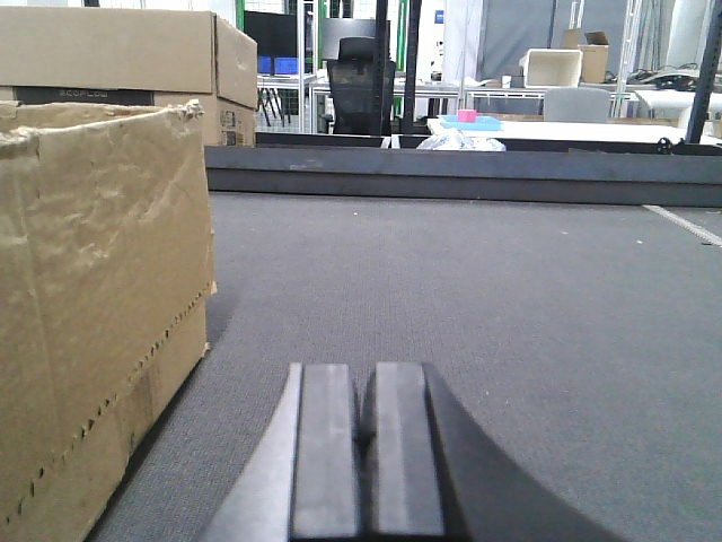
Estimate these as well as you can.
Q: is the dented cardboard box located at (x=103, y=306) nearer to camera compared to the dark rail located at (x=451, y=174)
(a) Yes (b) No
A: a
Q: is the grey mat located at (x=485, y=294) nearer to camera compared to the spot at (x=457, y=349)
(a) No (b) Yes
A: a
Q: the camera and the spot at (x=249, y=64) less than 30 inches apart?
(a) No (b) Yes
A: a
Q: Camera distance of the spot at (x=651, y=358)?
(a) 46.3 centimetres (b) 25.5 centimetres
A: a
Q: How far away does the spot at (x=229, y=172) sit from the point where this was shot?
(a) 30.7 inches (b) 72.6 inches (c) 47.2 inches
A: c
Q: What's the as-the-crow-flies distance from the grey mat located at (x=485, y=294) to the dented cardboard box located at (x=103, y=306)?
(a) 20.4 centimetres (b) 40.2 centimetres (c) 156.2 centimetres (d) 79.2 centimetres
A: b
